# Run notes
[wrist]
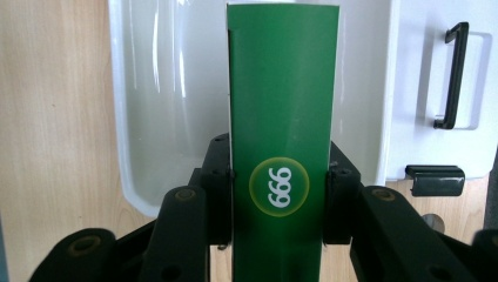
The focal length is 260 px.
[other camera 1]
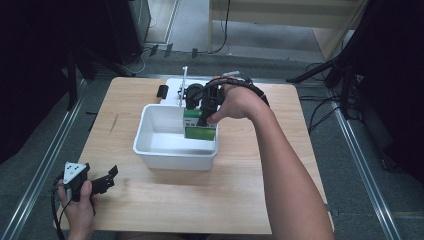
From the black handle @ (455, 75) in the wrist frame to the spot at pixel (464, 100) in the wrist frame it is 2.8 inches.
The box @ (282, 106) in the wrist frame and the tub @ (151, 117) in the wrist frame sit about 9.1 inches from each other.
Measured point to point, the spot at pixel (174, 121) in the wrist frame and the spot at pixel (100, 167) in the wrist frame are 3.7 inches apart.
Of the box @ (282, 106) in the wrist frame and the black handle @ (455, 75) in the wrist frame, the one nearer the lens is the box.
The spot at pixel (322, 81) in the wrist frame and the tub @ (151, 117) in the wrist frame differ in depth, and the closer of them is the spot at pixel (322, 81) in the wrist frame.
